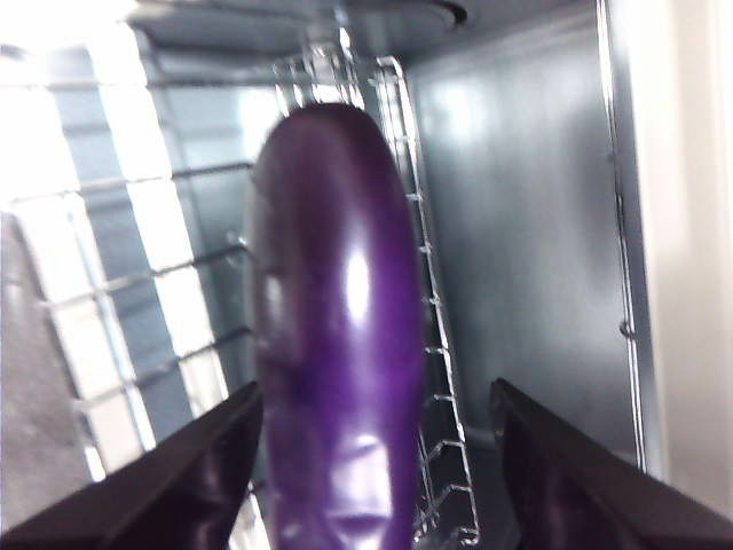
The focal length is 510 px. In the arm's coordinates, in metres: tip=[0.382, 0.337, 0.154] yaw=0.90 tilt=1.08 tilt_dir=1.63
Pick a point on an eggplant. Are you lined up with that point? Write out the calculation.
Eggplant: pixel (337, 331)
Going straight down, the gripper lands at: (379, 397)
Gap right in the picture ≈ -0.020 m
Gap up in the picture ≈ 0.014 m
Picture right, in the arm's axes = (cos(yaw), sin(yaw)) = (cos(0.90), sin(0.90)) = (0.622, 0.783)
Picture up, in the arm's axes = (-sin(yaw), cos(yaw)) = (-0.783, 0.622)
Move = gap right × picture right + gap up × picture up = -0.020 × (0.622, 0.783) + 0.014 × (-0.783, 0.622) = (-0.023, -0.007) m
Goal = tip + move = (0.382, 0.337) + (-0.023, -0.007) = (0.359, 0.330) m
Length of the move = √((-0.023)² + (-0.007)²) = 0.024 m
Lined up (within 0.02 m)? 0.024 ≥ 0.02, so no
